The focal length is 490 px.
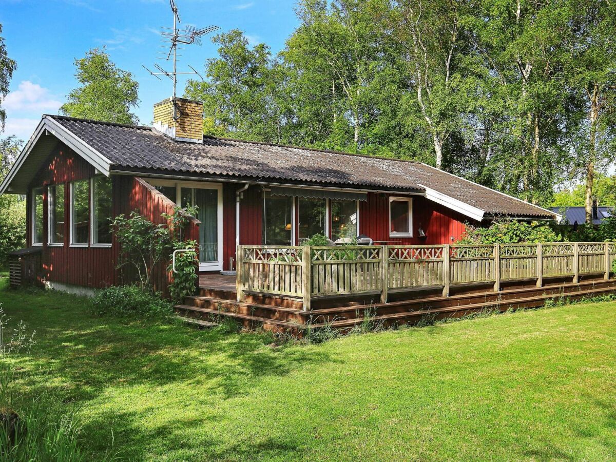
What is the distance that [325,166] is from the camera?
612 inches

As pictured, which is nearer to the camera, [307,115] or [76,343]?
[76,343]

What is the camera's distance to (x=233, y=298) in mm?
8898

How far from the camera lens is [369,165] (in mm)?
17906

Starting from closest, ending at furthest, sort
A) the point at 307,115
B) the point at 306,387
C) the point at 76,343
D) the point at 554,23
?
the point at 306,387 → the point at 76,343 → the point at 554,23 → the point at 307,115

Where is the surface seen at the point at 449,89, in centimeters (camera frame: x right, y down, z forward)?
(736, -738, 2570)

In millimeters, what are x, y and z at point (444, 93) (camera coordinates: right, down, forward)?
(7074, -7154, 25641)

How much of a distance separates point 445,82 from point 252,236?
17863 millimetres

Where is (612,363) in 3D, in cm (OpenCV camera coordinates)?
(385, 168, 625)

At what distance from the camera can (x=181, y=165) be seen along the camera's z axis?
11266 mm

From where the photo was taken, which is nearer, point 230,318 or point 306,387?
point 306,387

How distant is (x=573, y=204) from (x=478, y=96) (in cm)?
3987

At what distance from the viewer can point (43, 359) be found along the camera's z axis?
6266 mm

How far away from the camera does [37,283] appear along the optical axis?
583 inches

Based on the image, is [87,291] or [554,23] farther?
[554,23]

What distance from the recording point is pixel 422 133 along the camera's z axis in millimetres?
28625

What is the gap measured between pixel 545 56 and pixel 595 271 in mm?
14369

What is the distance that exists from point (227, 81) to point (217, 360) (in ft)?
129

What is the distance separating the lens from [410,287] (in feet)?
29.3

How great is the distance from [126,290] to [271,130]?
99.0ft

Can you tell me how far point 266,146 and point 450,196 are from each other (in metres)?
6.17

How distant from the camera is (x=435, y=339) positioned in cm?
762

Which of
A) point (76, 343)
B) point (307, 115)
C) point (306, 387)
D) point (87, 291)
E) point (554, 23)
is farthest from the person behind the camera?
point (307, 115)
